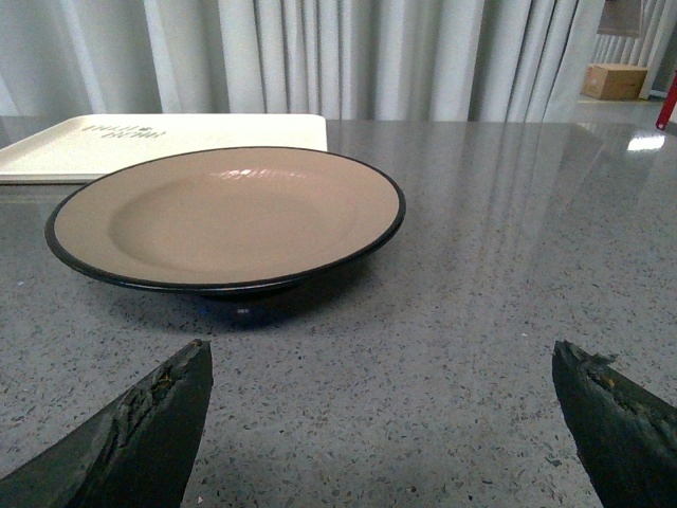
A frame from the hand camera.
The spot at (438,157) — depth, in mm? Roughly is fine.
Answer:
534 mm
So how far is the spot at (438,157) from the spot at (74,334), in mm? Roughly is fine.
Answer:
441 mm
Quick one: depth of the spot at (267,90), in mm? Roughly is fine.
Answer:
684 mm
